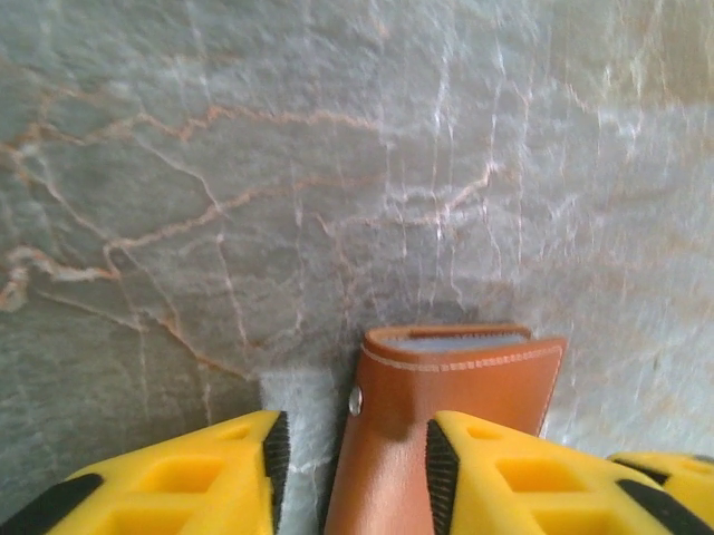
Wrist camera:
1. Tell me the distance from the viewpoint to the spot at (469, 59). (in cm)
10.5cm
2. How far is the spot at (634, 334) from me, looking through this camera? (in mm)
220mm
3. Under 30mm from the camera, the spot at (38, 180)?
No
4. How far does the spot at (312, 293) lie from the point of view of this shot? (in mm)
95mm
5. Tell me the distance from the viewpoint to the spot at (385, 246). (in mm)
104mm
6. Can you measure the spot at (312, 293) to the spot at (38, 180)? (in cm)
5.3cm
